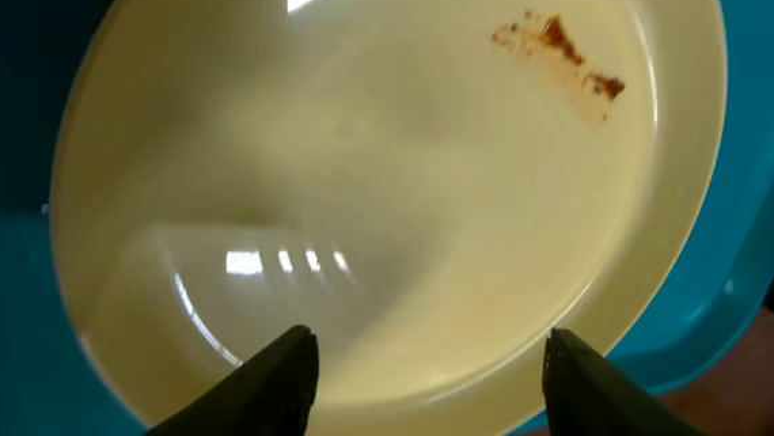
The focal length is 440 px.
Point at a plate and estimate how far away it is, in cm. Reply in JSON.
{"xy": [389, 143], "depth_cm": 11.8}
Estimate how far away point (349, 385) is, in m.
0.142
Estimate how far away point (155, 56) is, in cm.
9.1
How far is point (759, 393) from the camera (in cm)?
31.7
